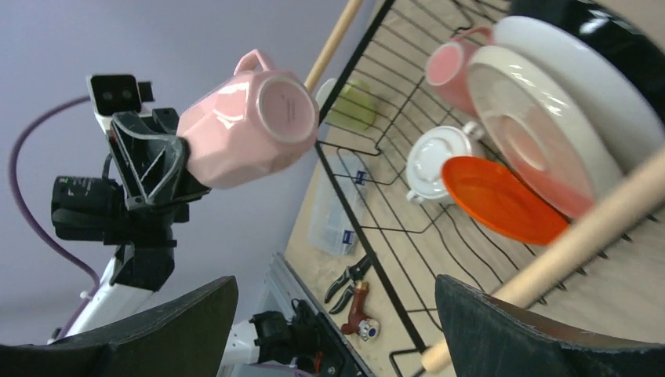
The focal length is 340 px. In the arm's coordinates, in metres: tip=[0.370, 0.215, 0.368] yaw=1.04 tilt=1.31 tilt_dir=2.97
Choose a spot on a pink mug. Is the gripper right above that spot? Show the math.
Pink mug: at (248, 127)
Going straight down, the gripper lands at: (608, 307)
Offset right in the image ≈ -0.068 m
Offset up in the image ≈ 0.104 m
Image right, in the arm's axes = (cos(yaw), sin(yaw)) = (cos(1.04), sin(1.04)) = (0.506, 0.862)
Image up, in the arm's axes = (-sin(yaw), cos(yaw)) = (-0.862, 0.506)
Move = offset right × image right + offset up × image up = -0.068 × (0.506, 0.862) + 0.104 × (-0.862, 0.506) = (-0.124, -0.006) m
New position = tip + move = (0.370, 0.215) + (-0.124, -0.006) = (0.246, 0.209) m
Distance to move = √((-0.124)² + (-0.006)²) = 0.124 m
Lined up (within 0.02 m)? 0.124 ≥ 0.02, so no
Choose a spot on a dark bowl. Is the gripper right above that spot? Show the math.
Dark bowl: at (578, 16)
Going straight down, the gripper lands at: (608, 307)
Offset right in the image ≈ 0.088 m (measured in the arm's xy plane; from this camera angle, the point appears left of the landing spot)
Offset up in the image ≈ 0.188 m
Image right, in the arm's axes = (cos(yaw), sin(yaw)) = (cos(1.04), sin(1.04)) = (0.506, 0.862)
Image up, in the arm's axes = (-sin(yaw), cos(yaw)) = (-0.862, 0.506)
Move = offset right × image right + offset up × image up = 0.088 × (0.506, 0.862) + 0.188 × (-0.862, 0.506) = (-0.118, 0.171) m
New position = tip + move = (0.370, 0.215) + (-0.118, 0.171) = (0.252, 0.386) m
Distance to move = √((-0.118)² + 0.171²) = 0.208 m
Lined up (within 0.02 m)? 0.208 ≥ 0.02, so no
